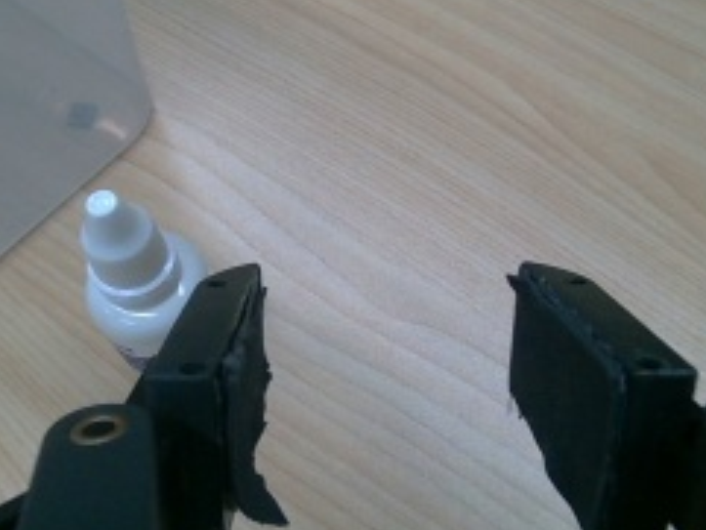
Is the surface at (x=411, y=45) located more distant from the camera compared to the bottle at (x=127, y=273)? Return a boolean.
=> True
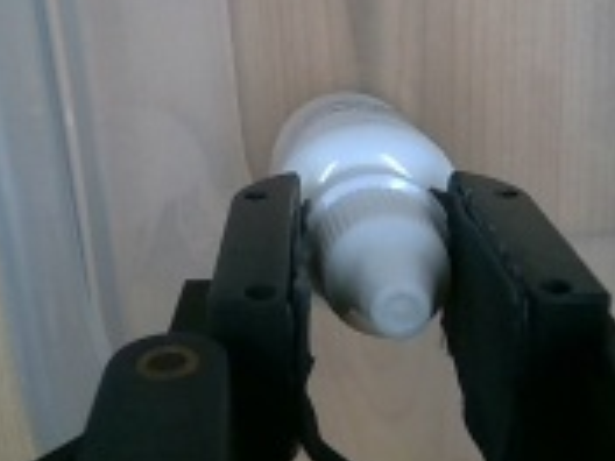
Is the small white dropper bottle at (x=368, y=211) located more distant from the camera compared to the surface at (x=442, y=350)? Return a boolean.
=> False
